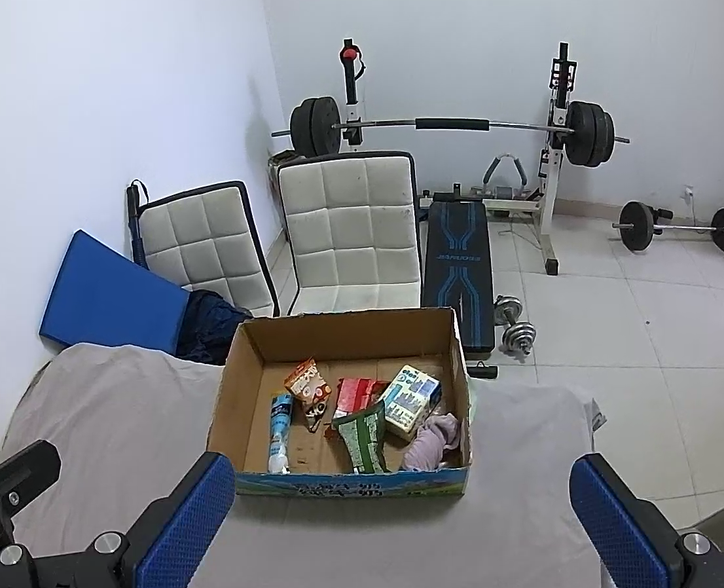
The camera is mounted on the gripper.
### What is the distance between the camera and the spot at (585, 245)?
2.097 m

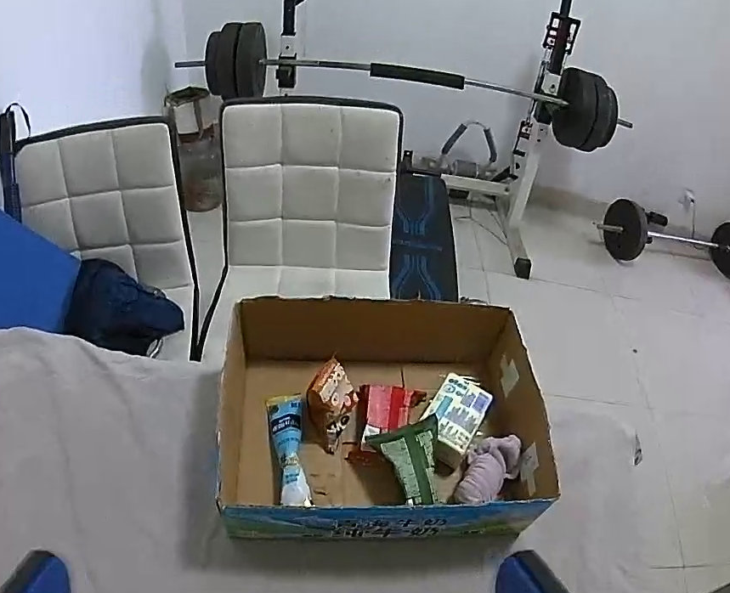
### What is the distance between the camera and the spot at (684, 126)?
2.148 m

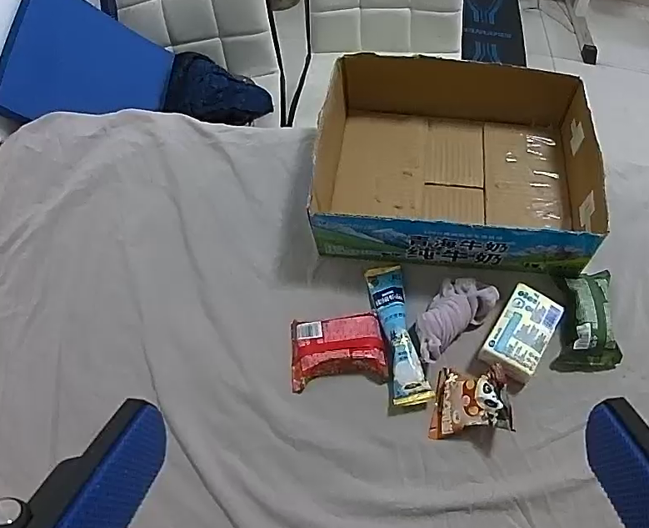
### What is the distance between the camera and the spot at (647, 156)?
1.547 m

